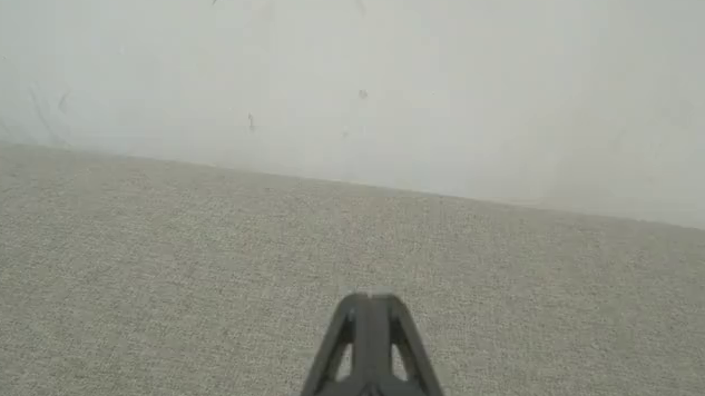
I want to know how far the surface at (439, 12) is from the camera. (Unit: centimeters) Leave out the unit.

53.7

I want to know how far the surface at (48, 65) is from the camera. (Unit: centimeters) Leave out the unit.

64.5

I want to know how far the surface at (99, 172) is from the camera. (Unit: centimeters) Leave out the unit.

48.3

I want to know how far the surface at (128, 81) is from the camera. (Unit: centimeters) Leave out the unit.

63.6

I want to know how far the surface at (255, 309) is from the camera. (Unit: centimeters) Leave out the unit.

32.6

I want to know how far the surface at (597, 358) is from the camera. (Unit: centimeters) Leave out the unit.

31.2

